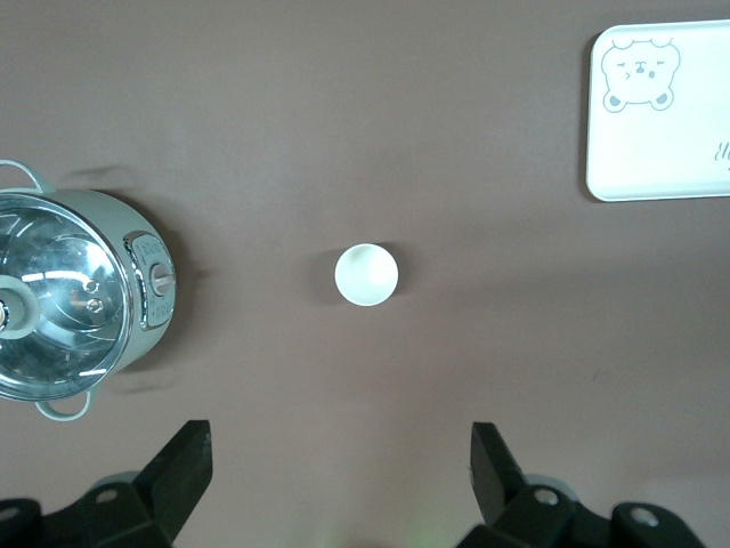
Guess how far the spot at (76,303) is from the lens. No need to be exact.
I'd estimate 55 centimetres.
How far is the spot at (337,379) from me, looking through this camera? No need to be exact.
66 centimetres from the camera.
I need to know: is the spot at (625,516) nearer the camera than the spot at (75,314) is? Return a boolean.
true
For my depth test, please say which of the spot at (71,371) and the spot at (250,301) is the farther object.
The spot at (250,301) lies farther out.
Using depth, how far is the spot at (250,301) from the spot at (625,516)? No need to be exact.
Roughly 58 centimetres.
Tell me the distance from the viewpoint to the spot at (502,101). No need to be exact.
I'd estimate 59 centimetres.
